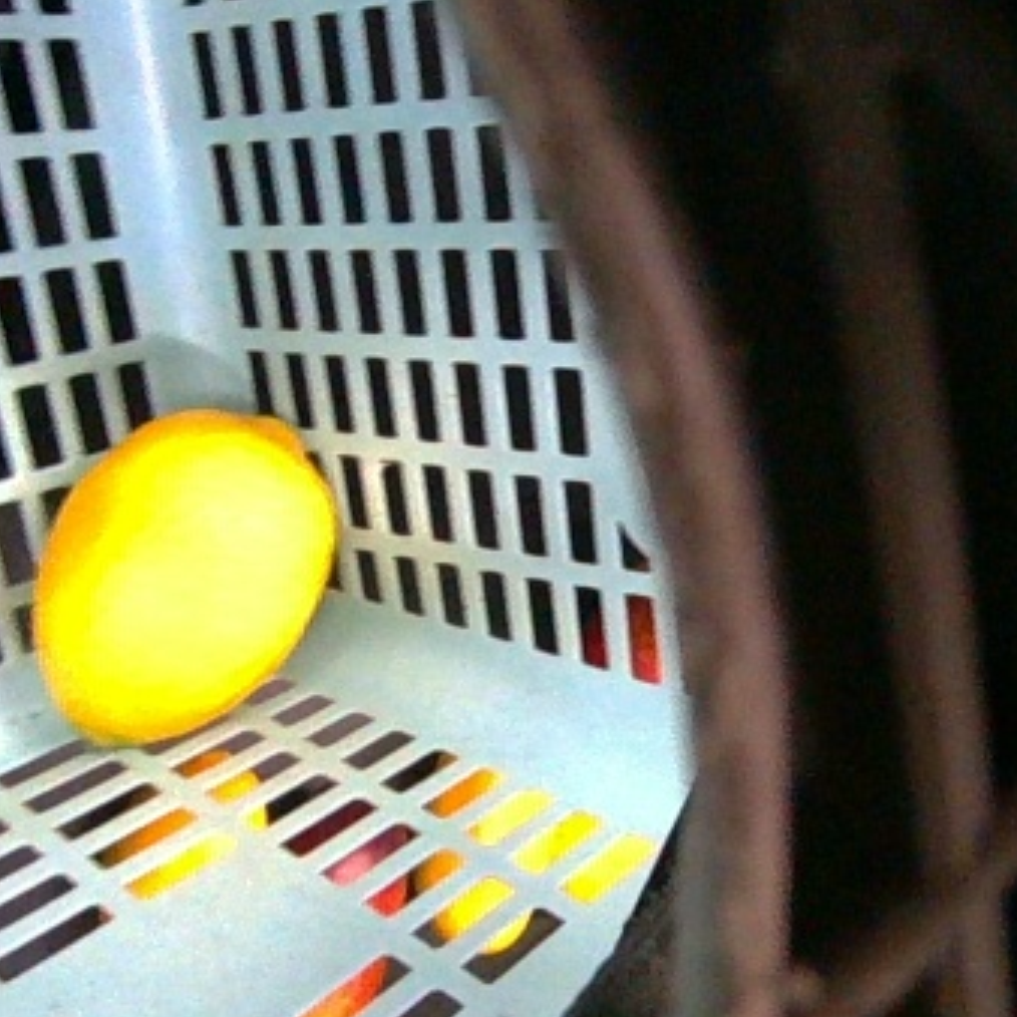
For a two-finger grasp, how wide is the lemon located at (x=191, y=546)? 74 millimeters
